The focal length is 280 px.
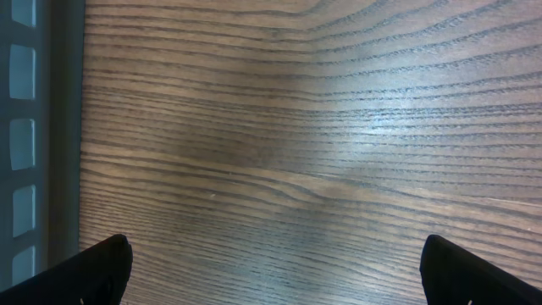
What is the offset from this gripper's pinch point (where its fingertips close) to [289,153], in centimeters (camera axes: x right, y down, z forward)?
(1.2, -3.3, 8.1)

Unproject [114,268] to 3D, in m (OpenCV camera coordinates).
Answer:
(-0.049, 0.036, 0.085)

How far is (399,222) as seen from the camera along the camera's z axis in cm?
17.2

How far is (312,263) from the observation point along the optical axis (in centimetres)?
18.3

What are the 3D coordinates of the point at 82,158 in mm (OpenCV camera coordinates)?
(-136, 3, 197)

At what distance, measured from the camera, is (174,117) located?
18.4 cm

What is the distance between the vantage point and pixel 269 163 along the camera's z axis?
0.586ft

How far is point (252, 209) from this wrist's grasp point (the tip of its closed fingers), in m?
0.090

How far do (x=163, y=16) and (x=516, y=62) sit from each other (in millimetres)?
212

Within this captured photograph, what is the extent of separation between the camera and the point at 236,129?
17.9 centimetres

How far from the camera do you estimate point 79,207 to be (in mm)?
200

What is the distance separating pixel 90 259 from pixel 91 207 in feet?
0.499

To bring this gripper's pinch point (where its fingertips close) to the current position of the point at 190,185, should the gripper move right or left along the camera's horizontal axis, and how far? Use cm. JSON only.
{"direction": "left", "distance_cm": 5.4}

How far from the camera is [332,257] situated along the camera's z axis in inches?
7.10

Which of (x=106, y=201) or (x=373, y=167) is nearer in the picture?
(x=373, y=167)

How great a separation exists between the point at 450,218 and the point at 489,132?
0.056 metres

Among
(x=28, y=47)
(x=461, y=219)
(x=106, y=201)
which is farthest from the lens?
(x=106, y=201)

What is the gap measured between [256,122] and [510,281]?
0.459 ft

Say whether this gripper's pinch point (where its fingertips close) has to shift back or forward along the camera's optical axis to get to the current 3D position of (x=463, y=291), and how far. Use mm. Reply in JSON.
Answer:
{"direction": "back", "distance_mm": 27}

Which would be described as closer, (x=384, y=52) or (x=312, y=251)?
(x=384, y=52)

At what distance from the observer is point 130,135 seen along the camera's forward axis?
190 millimetres

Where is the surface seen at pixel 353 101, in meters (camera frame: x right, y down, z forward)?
(0.050, -0.032, 0.167)

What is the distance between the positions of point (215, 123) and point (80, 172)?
0.108 meters

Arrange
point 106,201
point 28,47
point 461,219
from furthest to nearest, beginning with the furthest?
point 106,201 > point 461,219 > point 28,47

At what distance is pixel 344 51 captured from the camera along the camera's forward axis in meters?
0.164

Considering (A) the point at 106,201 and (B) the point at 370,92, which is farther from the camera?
(A) the point at 106,201

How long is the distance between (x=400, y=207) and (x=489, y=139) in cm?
6.4
